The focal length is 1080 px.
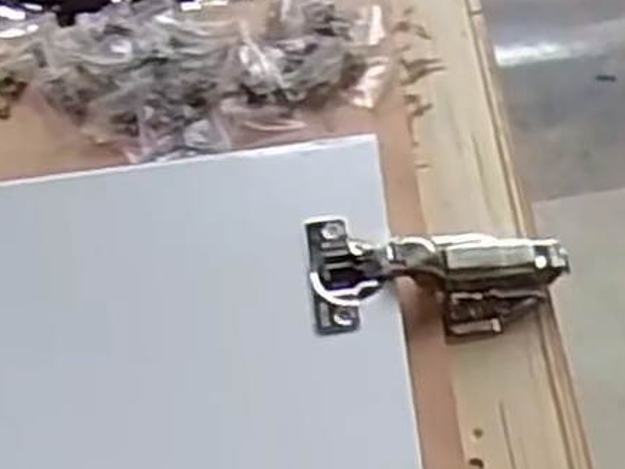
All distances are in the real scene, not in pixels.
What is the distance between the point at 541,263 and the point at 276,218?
21.4 centimetres

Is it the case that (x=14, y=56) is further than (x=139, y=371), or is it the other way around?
(x=139, y=371)

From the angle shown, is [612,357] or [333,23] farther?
[612,357]

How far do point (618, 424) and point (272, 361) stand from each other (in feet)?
2.493

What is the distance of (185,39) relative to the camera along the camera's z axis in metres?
0.611

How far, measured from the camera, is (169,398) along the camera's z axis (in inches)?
29.60

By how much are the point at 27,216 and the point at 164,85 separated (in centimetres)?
13.7

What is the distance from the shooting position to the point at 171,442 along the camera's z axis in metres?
0.760

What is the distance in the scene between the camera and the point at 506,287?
0.544 meters

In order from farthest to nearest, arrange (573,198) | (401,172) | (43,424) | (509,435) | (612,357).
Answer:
(573,198) → (612,357) → (43,424) → (401,172) → (509,435)

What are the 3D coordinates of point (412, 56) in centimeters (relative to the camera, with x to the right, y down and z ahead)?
(5.8, -10.3, 63.0)

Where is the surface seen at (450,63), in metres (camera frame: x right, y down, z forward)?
(0.080, -0.100, 0.634)

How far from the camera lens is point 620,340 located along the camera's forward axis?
56.87 inches

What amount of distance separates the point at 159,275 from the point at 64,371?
9.8 centimetres

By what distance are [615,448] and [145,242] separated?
0.858 m

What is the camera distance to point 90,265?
2.305 ft

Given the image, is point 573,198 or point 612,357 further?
point 573,198

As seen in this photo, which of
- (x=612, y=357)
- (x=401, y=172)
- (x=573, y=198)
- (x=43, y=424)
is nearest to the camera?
(x=401, y=172)

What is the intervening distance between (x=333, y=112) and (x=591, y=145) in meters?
1.086

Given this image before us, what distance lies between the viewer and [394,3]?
651mm

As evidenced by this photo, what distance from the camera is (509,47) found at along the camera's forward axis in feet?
5.577

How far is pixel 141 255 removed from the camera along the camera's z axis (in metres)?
0.705

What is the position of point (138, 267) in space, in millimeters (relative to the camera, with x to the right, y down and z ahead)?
(-115, 22, 709)
